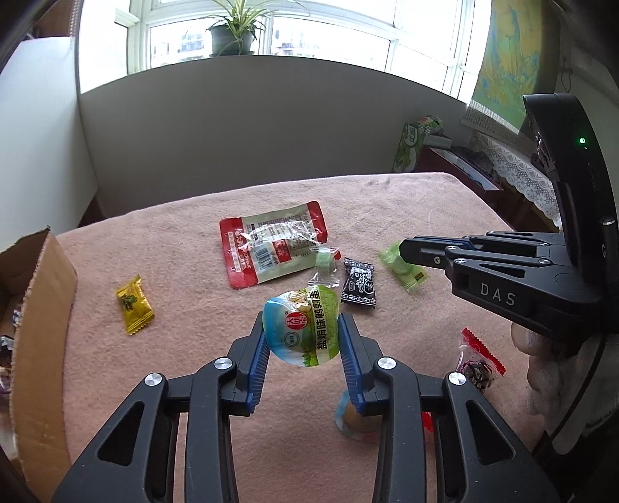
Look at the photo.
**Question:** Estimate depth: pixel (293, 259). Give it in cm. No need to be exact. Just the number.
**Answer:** 20

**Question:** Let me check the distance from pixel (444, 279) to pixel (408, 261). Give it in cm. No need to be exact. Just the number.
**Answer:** 8

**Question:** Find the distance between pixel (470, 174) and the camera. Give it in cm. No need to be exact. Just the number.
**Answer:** 69

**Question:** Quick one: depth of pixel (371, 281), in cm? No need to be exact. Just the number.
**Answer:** 19

